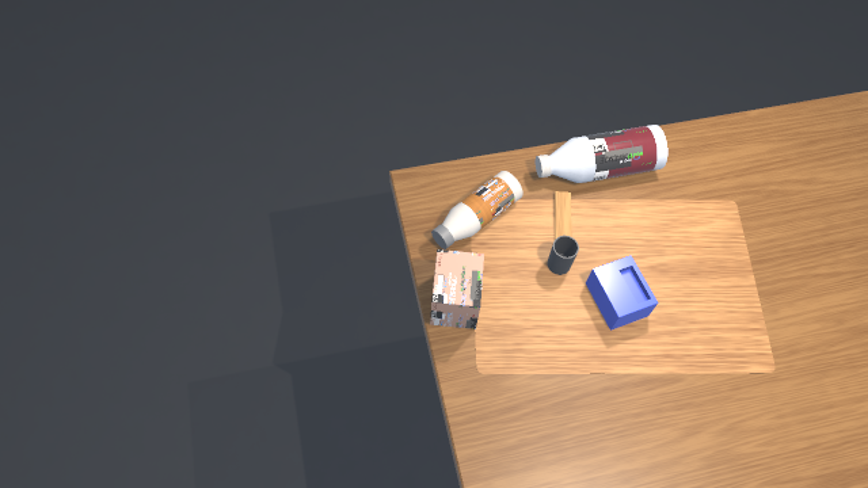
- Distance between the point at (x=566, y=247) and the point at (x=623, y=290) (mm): 94
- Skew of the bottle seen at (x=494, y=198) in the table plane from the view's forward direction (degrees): 45
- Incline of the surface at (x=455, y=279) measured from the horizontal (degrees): 0
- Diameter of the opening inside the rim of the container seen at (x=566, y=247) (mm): 29
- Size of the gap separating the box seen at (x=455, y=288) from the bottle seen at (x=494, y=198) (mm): 29
